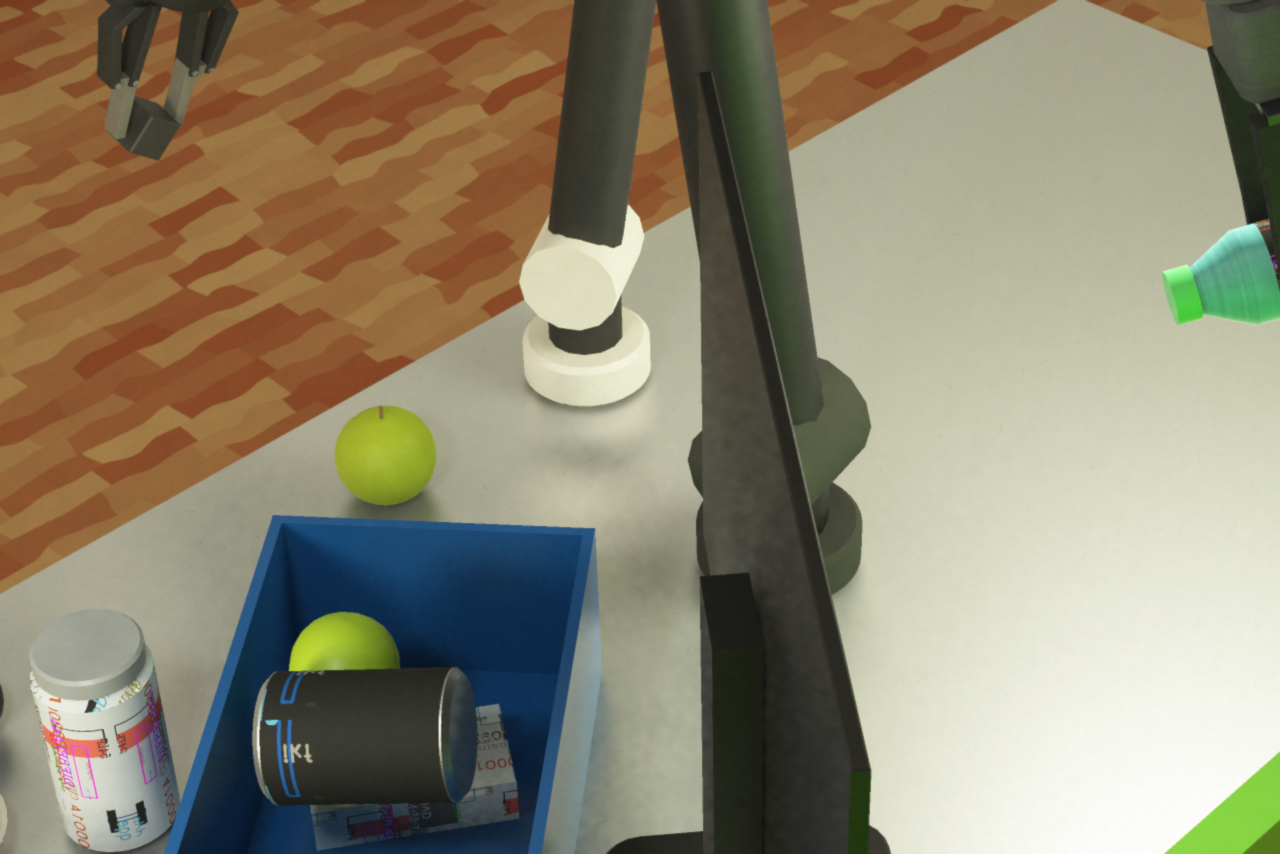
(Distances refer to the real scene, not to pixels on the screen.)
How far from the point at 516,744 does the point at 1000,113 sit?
83.6 cm

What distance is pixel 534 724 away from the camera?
5.218 feet

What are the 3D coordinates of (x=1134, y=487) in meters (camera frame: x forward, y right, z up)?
(1.764, 0.341, -0.042)

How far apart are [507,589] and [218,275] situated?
1.741m

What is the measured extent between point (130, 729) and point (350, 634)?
0.138 metres

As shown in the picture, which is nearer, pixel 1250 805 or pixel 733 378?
pixel 1250 805

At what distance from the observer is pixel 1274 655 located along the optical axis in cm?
162.8

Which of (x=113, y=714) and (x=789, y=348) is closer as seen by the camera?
(x=113, y=714)

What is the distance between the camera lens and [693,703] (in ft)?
5.269

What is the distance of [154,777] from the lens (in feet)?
4.904

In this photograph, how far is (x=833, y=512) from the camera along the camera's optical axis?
1696mm

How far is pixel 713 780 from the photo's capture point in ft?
4.227

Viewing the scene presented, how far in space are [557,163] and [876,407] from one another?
11.56 inches

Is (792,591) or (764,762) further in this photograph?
(764,762)

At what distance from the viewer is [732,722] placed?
126.5cm

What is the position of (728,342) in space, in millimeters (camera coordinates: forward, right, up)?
(1312, 45, 43)

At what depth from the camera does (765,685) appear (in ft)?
4.116
